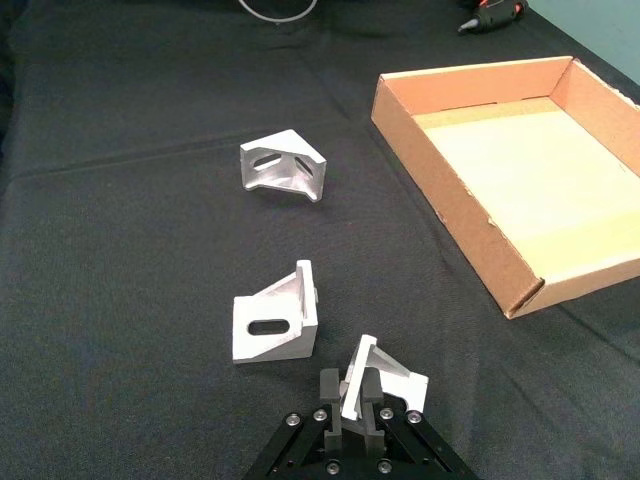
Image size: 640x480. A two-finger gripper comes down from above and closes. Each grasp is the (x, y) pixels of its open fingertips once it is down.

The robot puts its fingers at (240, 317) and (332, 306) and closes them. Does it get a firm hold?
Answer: Yes

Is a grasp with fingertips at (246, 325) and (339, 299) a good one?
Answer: Yes

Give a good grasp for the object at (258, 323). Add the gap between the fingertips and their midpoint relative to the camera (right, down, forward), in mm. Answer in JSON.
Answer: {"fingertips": [[216, 336], [350, 304]], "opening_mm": 72, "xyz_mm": [-17, 42, 206]}

